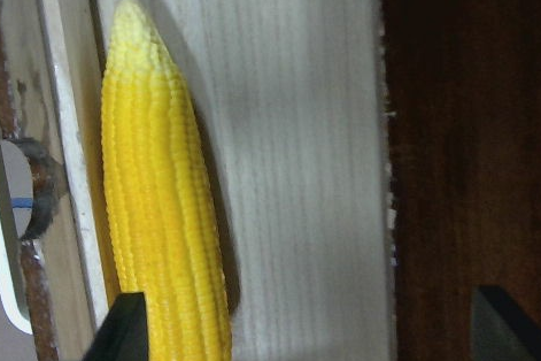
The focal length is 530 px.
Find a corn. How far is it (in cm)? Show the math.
Pixel: (157, 183)
Edges: (107, 200), (208, 186)
Size in pixels = √((208 - 107)² + (200 - 186)²) = 102 px
Physical size ≈ 4.8 cm
Distance = focal length × physical size / size in pixels = 530 × 4.8 / 102 = 24.9 cm
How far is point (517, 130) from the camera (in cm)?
18.0
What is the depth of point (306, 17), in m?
0.266
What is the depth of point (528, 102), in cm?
17.9
